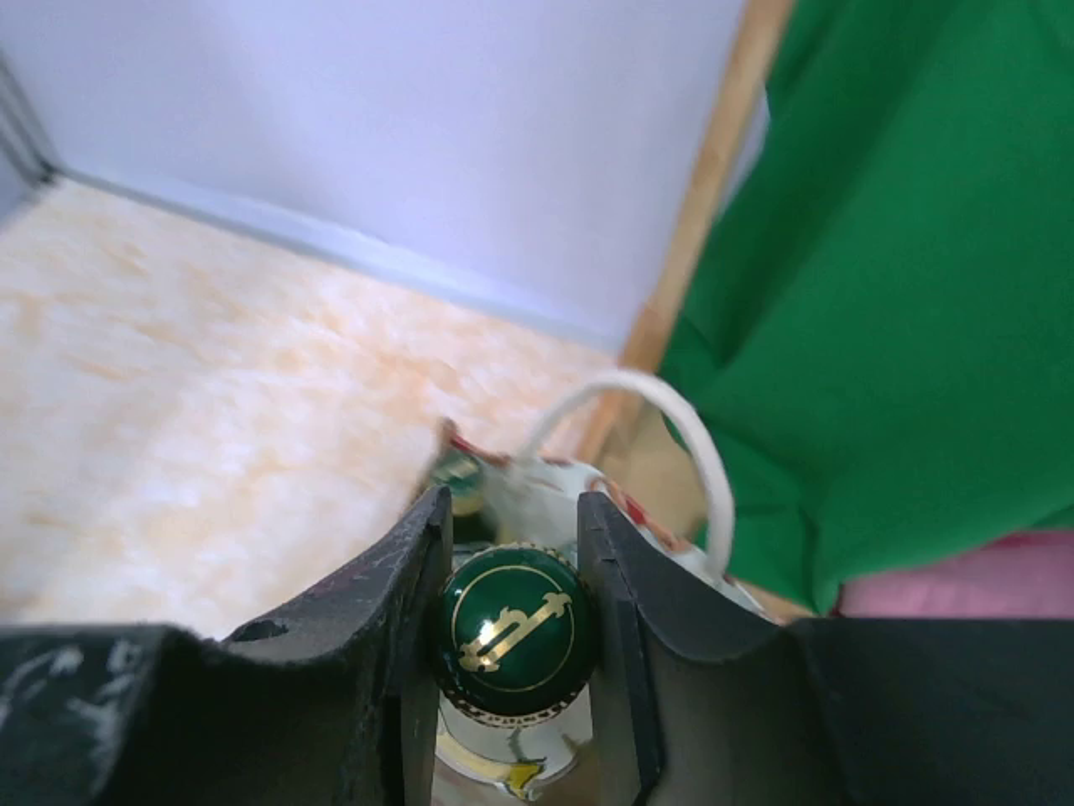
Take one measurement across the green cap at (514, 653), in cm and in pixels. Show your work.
Actual span ≈ 2.7 cm
Edge pixels: (509, 546), (518, 724)
Span in pixels = sqrt((518 - 509)^2 + (724 - 546)^2) = 178 px
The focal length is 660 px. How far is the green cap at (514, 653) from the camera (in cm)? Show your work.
Depth = focal length * actual span / span in pixels = 660 * 2.7 / 178 = 10.0 cm
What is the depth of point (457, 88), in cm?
48.4
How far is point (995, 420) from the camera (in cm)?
27.6
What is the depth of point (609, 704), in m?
0.081
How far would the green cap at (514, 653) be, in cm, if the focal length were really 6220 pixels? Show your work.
Depth = focal length * actual span / span in pixels = 6220 * 2.7 / 178 = 94.3 cm
